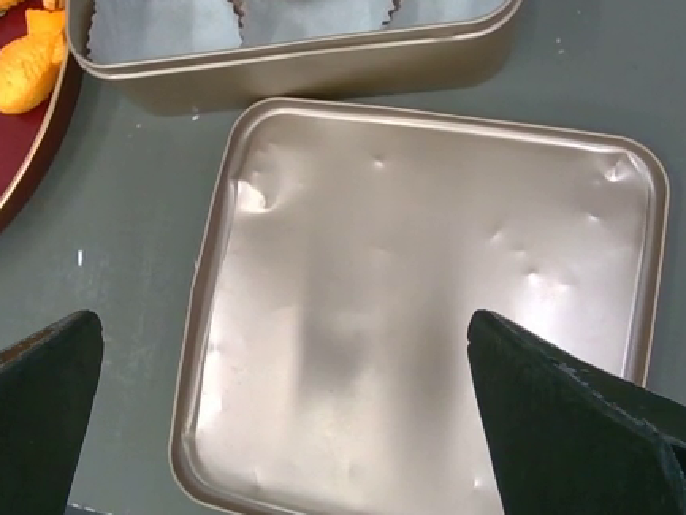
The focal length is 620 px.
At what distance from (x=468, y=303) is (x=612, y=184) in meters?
0.08

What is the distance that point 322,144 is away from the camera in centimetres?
28.5

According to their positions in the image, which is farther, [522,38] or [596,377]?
[522,38]

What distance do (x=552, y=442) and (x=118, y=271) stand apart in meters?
0.24

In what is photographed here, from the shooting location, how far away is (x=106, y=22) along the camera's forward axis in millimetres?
274

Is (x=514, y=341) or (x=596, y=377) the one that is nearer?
(x=596, y=377)

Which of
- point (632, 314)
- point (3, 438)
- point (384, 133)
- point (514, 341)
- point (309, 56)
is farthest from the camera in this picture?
point (384, 133)

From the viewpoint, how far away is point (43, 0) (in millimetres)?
298

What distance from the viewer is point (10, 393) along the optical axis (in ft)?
0.32

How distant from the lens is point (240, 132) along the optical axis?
288 millimetres

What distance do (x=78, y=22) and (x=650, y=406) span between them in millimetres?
264

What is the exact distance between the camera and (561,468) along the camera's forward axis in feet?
0.34

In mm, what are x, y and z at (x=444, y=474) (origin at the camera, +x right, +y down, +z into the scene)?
(42, 91, 266)

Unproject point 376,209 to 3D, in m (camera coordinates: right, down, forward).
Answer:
(0.014, -0.021, 0.279)

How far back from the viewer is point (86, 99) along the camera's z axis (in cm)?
30.6

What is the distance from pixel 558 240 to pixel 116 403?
0.705 ft

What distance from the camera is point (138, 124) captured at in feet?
0.99

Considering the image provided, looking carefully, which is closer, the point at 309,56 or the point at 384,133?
the point at 309,56

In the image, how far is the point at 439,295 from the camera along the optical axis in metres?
0.27

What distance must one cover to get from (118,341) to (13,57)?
151 millimetres

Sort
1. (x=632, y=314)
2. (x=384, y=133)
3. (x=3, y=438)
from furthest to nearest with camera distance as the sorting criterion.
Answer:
(x=384, y=133), (x=632, y=314), (x=3, y=438)

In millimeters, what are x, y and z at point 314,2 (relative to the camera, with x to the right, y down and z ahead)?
(-13, -116, 277)

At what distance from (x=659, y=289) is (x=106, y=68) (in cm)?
24.2
